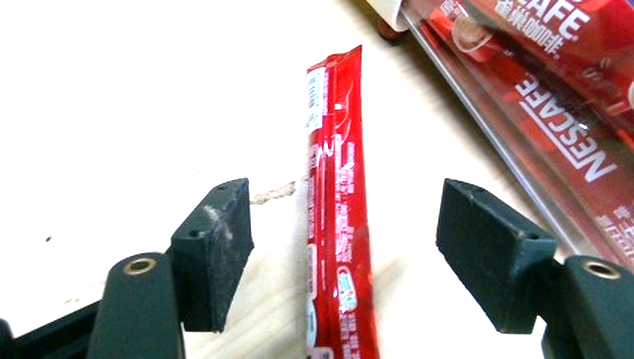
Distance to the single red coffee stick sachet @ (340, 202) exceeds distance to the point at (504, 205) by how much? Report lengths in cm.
3.3 cm
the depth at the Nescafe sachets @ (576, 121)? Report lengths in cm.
10.1 cm
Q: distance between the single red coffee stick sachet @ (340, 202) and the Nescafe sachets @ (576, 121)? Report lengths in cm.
7.8 cm
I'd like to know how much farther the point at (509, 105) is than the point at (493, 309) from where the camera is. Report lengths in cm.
3.8 cm
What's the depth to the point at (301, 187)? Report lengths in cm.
12.6 cm
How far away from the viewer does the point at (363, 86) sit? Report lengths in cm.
15.0 cm
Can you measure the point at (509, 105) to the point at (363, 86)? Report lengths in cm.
6.1 cm
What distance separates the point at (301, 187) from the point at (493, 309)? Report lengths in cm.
7.5 cm
